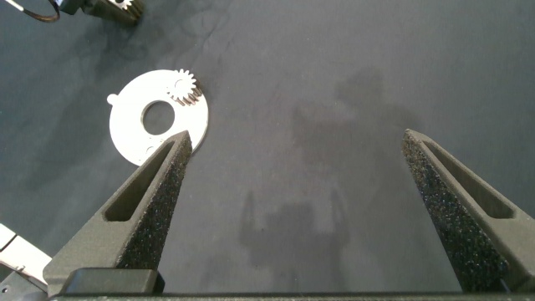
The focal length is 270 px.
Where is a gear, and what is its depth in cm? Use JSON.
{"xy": [185, 93], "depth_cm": 36.1}
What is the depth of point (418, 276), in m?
0.317
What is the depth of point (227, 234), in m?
0.342
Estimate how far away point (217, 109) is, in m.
0.372
